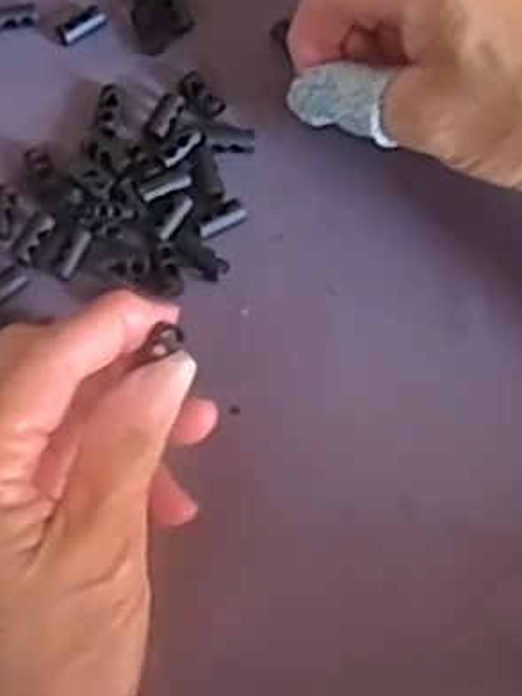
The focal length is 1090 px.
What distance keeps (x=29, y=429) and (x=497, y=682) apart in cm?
17.1

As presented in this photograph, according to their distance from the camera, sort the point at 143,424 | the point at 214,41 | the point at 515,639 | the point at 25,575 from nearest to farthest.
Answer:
1. the point at 25,575
2. the point at 143,424
3. the point at 515,639
4. the point at 214,41

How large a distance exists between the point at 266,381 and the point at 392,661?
91mm

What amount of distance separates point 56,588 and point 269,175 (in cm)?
17.2

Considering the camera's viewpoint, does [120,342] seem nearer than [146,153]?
Yes

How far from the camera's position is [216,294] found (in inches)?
14.43

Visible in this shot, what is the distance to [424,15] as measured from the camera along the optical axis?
0.327 m

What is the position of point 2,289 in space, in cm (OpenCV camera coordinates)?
(-8.6, -1.9, 35.8)

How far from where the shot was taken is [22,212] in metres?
0.366

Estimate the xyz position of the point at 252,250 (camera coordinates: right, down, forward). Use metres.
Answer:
(-0.003, -0.033, 0.373)

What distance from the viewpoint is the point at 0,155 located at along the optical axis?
374 millimetres

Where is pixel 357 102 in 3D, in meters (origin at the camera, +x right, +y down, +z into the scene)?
(0.031, -0.079, 0.352)

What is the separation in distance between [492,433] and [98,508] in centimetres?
14.3

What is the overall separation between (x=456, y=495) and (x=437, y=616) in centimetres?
3.6

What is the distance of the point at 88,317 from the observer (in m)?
0.291

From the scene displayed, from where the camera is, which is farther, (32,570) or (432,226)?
(432,226)

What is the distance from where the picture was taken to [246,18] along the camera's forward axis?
1.330 ft

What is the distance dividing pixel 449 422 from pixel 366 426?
27 millimetres

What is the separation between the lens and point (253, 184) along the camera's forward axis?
37.9 centimetres

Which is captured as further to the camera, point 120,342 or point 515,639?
point 515,639

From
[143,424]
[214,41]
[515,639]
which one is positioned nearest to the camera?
[143,424]

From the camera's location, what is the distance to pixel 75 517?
0.902ft

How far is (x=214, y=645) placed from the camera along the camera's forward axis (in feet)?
1.140
